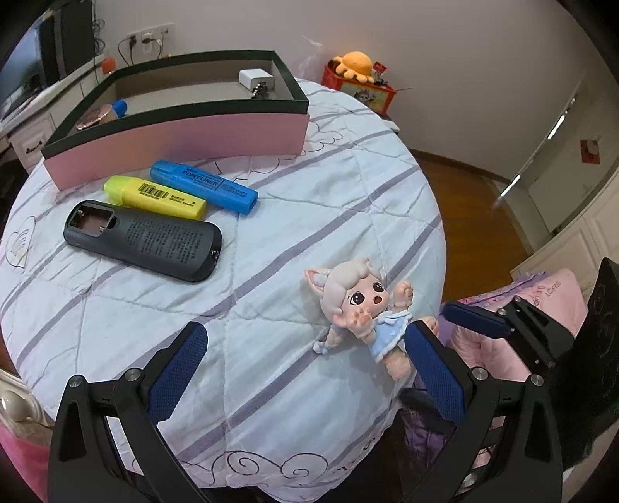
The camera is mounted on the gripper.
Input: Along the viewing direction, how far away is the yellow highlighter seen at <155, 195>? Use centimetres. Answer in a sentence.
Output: The estimated depth of the yellow highlighter seen at <155, 195> from the camera is 15.5 cm.
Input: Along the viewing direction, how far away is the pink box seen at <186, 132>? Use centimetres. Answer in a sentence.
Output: The estimated depth of the pink box seen at <186, 132> from the camera is 17.0 cm.
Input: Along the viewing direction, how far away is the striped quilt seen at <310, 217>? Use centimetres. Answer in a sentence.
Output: The estimated depth of the striped quilt seen at <310, 217> from the camera is 18.2 cm.
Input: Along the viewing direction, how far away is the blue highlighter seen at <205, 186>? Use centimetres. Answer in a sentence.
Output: The estimated depth of the blue highlighter seen at <205, 186> from the camera is 16.7 cm.
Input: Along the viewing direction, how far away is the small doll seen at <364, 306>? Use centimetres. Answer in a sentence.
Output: The estimated depth of the small doll seen at <364, 306> from the camera is 11.9 cm.
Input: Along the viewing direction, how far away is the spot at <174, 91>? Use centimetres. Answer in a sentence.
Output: The estimated depth of the spot at <174, 91> from the camera is 26.4 cm.
